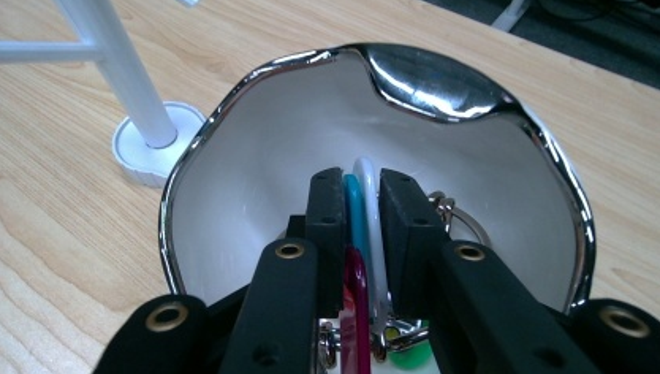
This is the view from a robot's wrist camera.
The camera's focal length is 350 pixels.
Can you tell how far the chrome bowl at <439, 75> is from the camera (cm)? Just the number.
9.8
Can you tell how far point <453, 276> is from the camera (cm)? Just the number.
6.5
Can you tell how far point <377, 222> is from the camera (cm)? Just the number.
9.5
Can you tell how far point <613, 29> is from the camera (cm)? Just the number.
132.8
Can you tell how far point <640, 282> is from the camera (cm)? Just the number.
18.7
